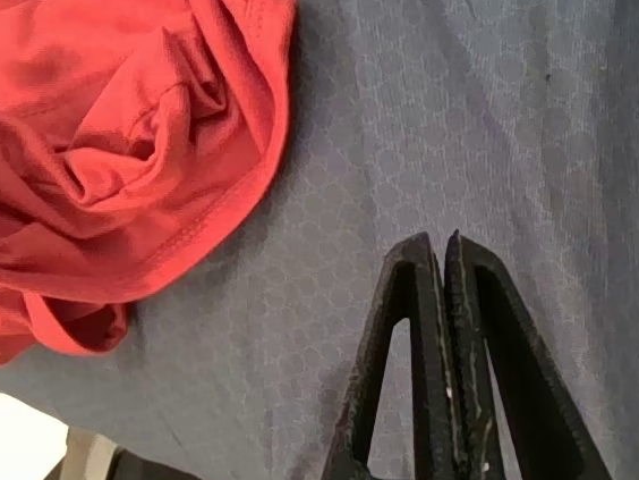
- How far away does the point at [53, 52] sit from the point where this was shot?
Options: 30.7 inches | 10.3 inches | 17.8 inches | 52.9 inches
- 10.3 inches
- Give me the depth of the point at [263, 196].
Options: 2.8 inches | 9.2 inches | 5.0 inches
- 9.2 inches
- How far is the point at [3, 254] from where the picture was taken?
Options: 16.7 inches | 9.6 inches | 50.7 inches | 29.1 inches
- 9.6 inches
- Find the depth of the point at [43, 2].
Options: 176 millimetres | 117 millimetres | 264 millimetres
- 264 millimetres
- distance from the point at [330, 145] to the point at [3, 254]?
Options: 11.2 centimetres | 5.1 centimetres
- 11.2 centimetres
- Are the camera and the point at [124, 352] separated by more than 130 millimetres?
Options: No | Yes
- Yes
